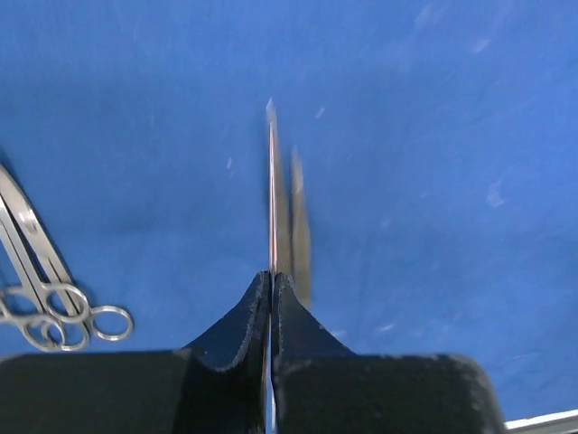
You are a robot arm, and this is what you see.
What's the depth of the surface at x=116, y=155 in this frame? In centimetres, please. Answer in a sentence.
From the lens, the surface at x=116, y=155 is about 18.2 cm away.
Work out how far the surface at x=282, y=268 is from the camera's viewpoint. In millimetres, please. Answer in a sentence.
The surface at x=282, y=268 has a depth from the camera of 221 mm.
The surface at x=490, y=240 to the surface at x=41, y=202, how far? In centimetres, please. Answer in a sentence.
The 3D distance between the surface at x=490, y=240 and the surface at x=41, y=202 comes to 28.1 cm.
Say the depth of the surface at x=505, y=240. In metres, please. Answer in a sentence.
The camera is separated from the surface at x=505, y=240 by 0.250 m.
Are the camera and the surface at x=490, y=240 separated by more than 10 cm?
yes
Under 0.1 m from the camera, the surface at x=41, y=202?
no
